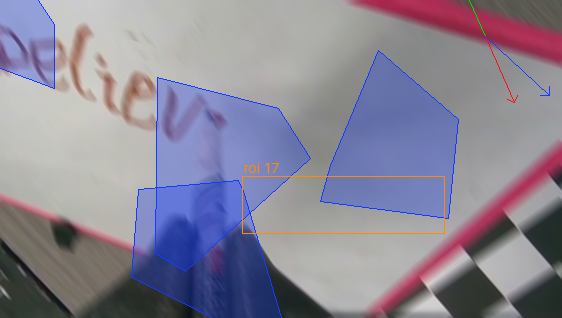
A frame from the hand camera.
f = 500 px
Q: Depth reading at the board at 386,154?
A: 7.6 inches
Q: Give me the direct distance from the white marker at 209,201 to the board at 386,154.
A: 3.3 inches
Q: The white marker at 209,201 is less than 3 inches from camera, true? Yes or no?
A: no
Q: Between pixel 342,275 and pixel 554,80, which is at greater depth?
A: pixel 342,275
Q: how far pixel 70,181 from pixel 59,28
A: 5.6 inches
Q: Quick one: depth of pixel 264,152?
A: 8.5 inches
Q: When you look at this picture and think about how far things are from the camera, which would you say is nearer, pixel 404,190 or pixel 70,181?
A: pixel 404,190
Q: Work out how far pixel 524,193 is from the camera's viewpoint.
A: 7.4 inches
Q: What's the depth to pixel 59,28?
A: 7.5 inches
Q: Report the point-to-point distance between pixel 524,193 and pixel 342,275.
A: 5.1 inches
